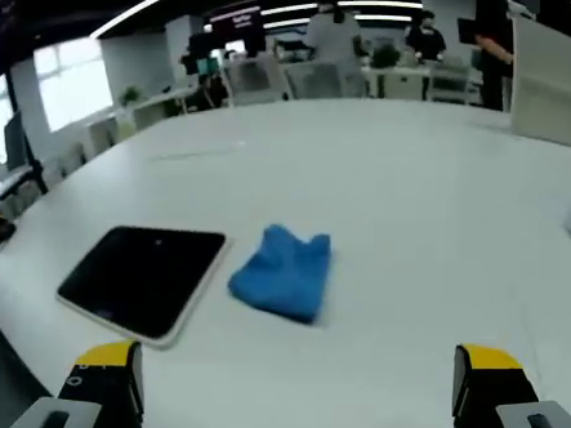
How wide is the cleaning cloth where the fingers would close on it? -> 8.2 centimeters
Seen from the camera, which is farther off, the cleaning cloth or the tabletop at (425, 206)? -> The tabletop is more distant.
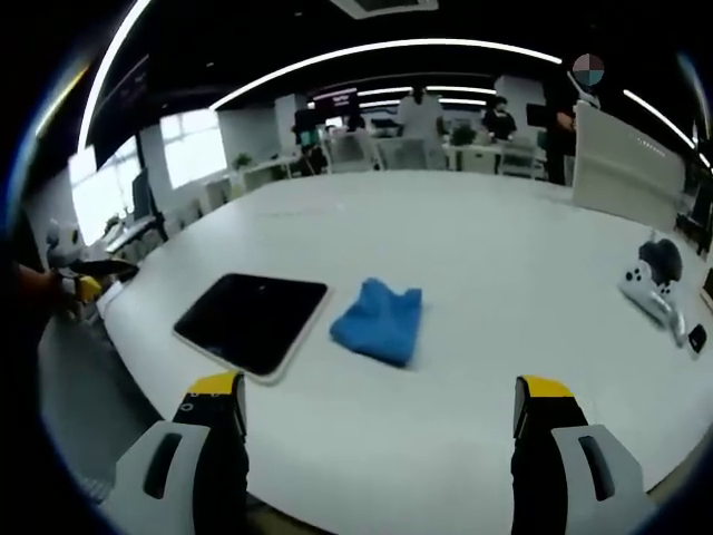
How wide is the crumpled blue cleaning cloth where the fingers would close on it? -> 8.2 centimeters
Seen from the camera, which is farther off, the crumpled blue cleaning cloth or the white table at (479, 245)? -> The white table is more distant.
